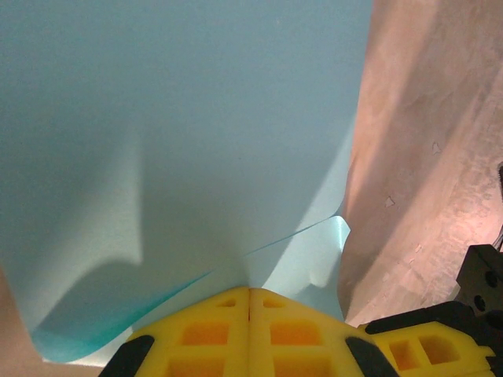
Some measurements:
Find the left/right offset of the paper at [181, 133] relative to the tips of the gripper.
left by 0.6 in

